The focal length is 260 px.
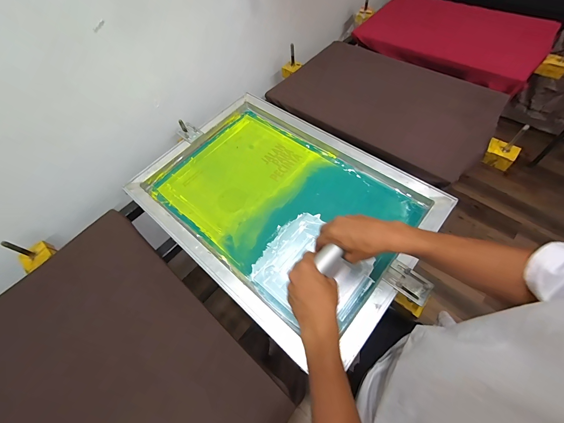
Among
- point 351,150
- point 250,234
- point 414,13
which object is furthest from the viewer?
point 414,13

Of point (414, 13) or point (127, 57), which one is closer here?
point (127, 57)

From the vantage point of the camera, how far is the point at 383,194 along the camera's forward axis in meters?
0.615

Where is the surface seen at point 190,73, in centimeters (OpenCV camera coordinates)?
(-30.2, -45.4, 84.4)

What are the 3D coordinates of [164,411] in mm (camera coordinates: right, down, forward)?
(-196, 331, 427)

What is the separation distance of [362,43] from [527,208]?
55.40 inches

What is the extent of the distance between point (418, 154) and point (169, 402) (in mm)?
861

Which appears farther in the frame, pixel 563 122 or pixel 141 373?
pixel 563 122

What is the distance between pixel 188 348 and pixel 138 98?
0.708 m

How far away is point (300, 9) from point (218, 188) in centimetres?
116.8

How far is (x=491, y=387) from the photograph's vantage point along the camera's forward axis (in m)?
0.221

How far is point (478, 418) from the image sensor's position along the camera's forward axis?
0.220m

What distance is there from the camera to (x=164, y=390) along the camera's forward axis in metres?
0.453

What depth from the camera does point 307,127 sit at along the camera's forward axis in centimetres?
71.6

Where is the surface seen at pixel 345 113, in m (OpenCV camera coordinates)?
(0.215, -0.330, 0.870)

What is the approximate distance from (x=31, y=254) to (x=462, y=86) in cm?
129.4

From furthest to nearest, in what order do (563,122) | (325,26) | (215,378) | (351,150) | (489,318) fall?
1. (563,122)
2. (325,26)
3. (351,150)
4. (215,378)
5. (489,318)

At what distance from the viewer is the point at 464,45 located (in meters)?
1.083

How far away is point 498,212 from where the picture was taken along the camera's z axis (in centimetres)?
152.6

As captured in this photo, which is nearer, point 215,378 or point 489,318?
point 489,318

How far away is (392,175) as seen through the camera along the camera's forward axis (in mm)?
610

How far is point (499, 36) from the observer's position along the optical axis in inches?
39.71

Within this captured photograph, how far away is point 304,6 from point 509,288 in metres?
1.488
